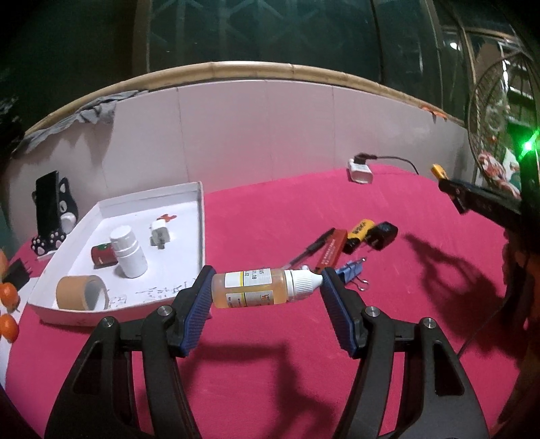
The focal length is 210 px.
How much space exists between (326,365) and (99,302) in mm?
240

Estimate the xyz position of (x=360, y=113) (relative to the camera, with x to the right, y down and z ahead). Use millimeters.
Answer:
(280, -322, 521)

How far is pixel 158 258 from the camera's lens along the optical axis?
0.25m

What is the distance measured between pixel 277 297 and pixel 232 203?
0.32 metres

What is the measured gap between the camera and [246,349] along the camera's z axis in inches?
5.92

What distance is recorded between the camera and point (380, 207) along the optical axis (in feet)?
1.15

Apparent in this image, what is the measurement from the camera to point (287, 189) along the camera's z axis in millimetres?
445

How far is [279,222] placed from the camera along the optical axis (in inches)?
12.96

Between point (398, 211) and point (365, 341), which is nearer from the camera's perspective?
point (365, 341)

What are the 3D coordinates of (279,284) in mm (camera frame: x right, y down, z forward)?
(7, 33, 103)

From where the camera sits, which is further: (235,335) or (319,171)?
(319,171)

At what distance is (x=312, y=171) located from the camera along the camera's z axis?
540mm

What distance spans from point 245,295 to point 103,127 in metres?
0.45

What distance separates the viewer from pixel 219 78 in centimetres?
38.7

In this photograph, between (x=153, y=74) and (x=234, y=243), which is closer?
(x=234, y=243)

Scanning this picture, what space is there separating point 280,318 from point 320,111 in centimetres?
49.4

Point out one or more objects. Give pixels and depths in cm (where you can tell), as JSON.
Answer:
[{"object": "white jar", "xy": [128, 252], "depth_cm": 20.3}, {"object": "red can", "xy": [103, 258], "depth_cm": 22.2}, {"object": "pink cloth", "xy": [287, 371], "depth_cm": 13.0}, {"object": "tape roll", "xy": [81, 292]}, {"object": "plug", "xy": [160, 233], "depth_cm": 27.4}]

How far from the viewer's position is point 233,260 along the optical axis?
254mm
